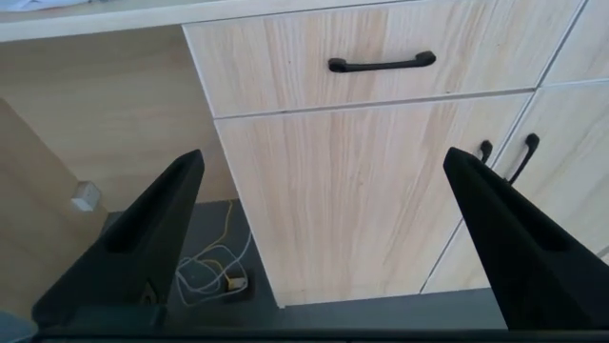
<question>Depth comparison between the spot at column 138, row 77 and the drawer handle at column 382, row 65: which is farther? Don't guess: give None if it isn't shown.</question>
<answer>the spot at column 138, row 77</answer>
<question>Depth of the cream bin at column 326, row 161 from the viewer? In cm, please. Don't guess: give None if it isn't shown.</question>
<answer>None</answer>
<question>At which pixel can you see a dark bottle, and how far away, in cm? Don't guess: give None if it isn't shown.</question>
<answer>None</answer>
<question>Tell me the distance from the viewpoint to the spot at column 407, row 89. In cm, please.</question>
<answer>approximately 43 cm</answer>
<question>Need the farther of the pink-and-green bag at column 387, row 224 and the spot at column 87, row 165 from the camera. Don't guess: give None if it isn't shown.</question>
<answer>None</answer>
